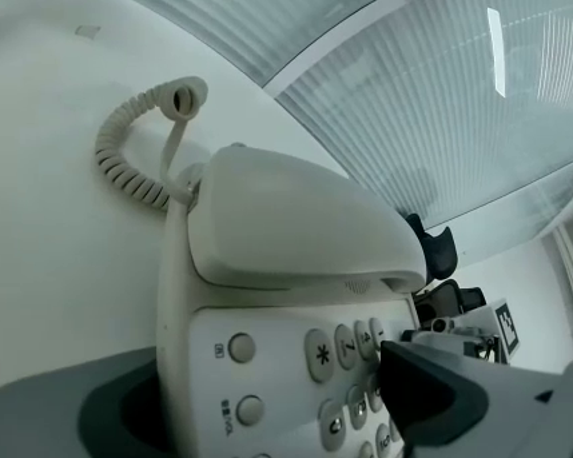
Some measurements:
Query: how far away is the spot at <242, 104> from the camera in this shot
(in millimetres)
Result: I'd estimate 246 millimetres.
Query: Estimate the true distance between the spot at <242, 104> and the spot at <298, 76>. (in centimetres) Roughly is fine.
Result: Roughly 16 centimetres.
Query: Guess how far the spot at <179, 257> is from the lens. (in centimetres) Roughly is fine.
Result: Its depth is about 8 centimetres.
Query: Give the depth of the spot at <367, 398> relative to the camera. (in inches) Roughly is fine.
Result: Somewhere near 4 inches.
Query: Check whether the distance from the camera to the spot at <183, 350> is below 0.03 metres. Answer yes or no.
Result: No
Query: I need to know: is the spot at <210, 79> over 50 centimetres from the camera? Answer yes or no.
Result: No
